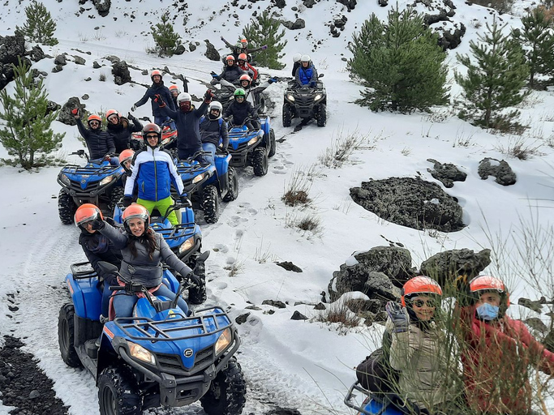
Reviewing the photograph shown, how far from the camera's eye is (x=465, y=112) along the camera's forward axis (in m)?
15.2

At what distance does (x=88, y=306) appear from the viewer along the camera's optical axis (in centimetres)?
513

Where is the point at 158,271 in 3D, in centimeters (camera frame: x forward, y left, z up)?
(521, 117, -64)

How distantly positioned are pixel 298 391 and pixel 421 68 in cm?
1195

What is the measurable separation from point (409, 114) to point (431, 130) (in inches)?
55.0

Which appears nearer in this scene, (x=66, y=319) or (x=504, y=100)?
(x=66, y=319)

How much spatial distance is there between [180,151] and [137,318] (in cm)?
631

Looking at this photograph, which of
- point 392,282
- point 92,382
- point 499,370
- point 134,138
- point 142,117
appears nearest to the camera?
point 499,370

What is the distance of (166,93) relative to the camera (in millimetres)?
12783

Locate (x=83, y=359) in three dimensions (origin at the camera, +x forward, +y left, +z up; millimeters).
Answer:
(5017, 1849, -1450)

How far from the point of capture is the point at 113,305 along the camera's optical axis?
15.8 feet

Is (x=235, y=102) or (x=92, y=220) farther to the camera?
(x=235, y=102)

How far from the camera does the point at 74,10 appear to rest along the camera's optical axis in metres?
32.5

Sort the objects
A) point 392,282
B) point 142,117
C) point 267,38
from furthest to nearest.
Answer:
1. point 267,38
2. point 142,117
3. point 392,282

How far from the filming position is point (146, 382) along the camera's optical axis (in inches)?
166

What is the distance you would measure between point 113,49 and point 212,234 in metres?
21.0

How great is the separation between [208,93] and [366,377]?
7.78m

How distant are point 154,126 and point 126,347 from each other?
432 centimetres

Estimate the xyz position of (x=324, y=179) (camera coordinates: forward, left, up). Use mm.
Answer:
(11693, -1060, 620)

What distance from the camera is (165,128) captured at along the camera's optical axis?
477 inches

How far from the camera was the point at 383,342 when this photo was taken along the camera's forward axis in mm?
3451

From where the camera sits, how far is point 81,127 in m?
10.2
